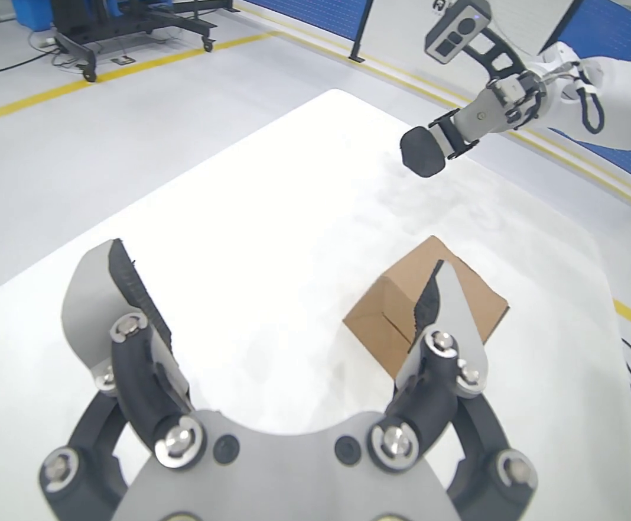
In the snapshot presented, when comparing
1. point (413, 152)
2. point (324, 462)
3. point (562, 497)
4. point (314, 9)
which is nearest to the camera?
point (324, 462)

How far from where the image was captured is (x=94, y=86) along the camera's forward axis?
140.6cm

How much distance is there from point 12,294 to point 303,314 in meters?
0.233

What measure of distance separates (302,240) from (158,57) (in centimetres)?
228.6

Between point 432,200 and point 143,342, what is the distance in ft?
1.468

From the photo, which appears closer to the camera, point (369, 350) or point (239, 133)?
point (369, 350)

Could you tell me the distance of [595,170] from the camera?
2.416 meters

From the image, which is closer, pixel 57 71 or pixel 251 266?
pixel 251 266

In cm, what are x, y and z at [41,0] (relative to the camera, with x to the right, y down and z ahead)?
(-190.1, -182.0, 154.6)

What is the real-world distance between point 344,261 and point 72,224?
1.047 meters

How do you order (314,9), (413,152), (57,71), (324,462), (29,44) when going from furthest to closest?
(314,9), (29,44), (57,71), (413,152), (324,462)

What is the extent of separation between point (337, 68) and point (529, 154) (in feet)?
5.742

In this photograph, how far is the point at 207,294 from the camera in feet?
0.793

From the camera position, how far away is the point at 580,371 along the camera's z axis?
0.333 metres

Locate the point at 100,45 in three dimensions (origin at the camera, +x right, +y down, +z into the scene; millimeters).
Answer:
(-1468, -1476, 1669)

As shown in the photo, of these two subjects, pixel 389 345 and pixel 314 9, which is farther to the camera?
pixel 314 9

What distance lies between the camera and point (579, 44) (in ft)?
6.348

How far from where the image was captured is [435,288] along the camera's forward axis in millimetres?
107

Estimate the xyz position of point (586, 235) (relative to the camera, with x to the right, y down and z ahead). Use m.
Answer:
(0.505, -0.046, 0.538)

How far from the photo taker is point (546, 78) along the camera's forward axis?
0.297 m

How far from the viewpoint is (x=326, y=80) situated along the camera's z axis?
2206 mm

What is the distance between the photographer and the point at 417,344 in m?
0.088

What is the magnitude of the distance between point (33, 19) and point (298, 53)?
2035 mm
